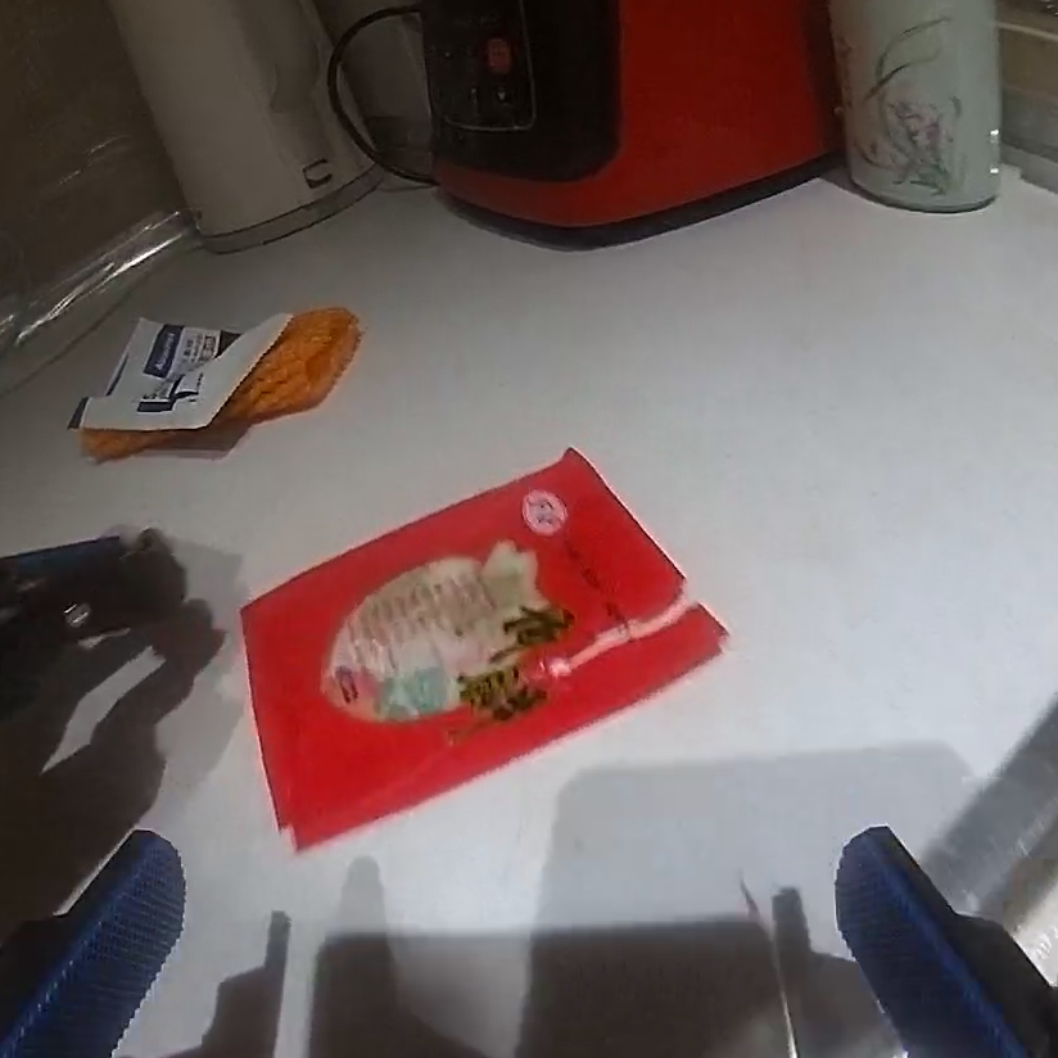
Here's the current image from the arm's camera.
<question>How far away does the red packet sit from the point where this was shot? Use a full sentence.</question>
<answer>The red packet is at a depth of 20.6 centimetres.</answer>
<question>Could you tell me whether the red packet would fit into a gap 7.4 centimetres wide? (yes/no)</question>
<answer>No.</answer>
